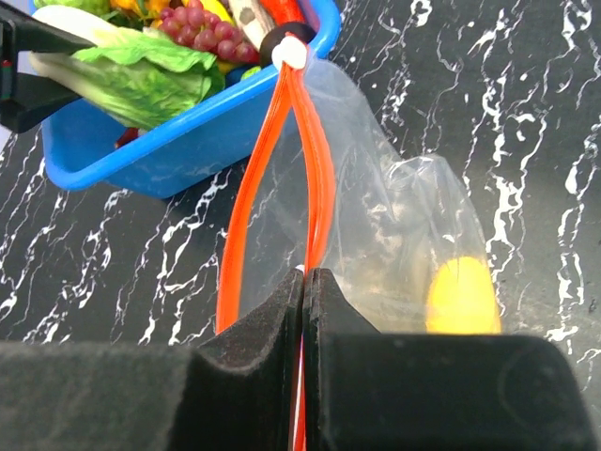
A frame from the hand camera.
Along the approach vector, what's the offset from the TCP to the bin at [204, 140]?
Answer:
241 millimeters.
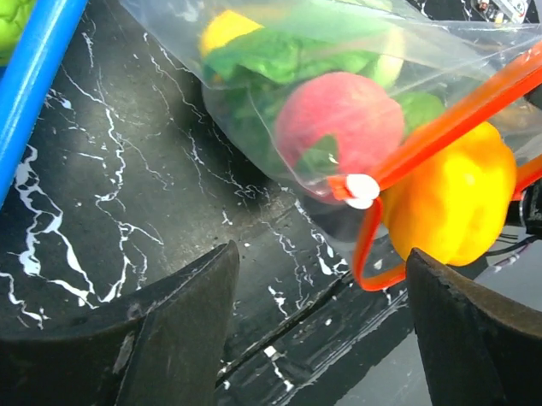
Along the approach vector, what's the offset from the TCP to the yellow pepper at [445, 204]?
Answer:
31 millimeters.
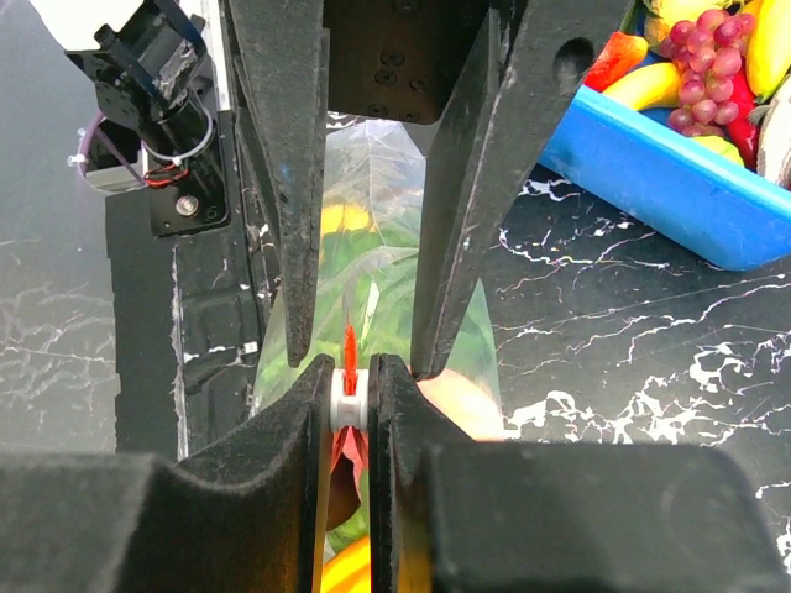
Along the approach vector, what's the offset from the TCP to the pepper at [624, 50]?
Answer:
370 millimeters.
